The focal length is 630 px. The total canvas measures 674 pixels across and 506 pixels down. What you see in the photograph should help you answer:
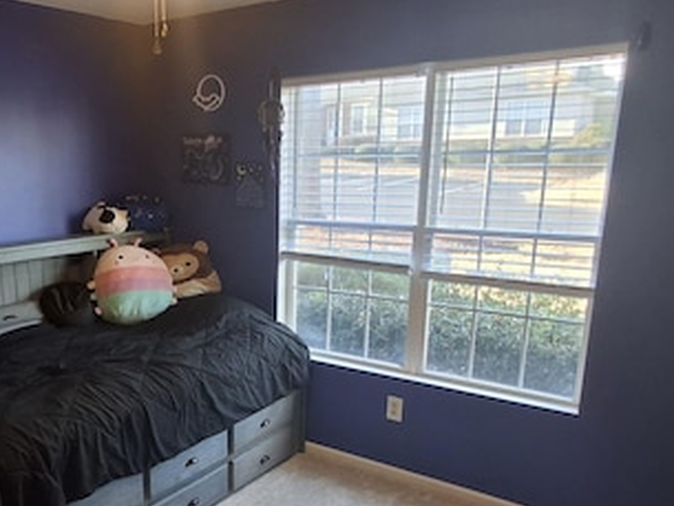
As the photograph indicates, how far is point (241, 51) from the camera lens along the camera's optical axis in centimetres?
334

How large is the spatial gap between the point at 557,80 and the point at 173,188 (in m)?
2.03

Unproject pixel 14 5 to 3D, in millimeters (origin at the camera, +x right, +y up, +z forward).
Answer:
(-1557, 1179, 2927)

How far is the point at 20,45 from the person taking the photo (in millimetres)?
2966

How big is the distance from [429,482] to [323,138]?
175 cm

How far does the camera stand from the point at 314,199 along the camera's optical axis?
328cm

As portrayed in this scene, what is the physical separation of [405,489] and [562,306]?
1092 mm

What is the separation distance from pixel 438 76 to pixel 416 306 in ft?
3.30

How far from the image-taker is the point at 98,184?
11.3 feet

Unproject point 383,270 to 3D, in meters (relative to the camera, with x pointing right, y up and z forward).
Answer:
(0.19, -0.10, 3.14)

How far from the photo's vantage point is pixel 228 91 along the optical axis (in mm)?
3386

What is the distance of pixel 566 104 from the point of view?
2.70 m

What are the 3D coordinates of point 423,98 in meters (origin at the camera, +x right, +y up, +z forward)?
(0.34, 0.65, 2.97)

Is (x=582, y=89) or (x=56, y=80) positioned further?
(x=56, y=80)

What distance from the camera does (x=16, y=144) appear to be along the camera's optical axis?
297 cm

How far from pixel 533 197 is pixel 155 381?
170cm

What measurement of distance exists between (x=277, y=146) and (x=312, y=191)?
29 centimetres

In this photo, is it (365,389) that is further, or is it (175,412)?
(365,389)

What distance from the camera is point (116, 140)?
3513 millimetres

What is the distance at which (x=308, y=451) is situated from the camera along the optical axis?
3.31m

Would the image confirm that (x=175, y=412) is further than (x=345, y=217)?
No
